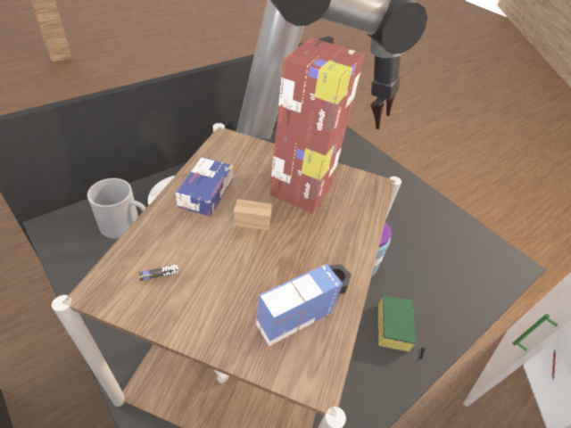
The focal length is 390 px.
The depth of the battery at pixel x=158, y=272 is 46.5 centimeters.
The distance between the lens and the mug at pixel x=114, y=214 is 84.2 centimeters.
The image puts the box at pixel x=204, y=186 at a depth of 54.5 centimeters.
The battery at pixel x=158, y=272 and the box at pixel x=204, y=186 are 13.9 centimeters apart.
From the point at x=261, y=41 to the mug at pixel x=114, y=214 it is 47.4 centimeters.
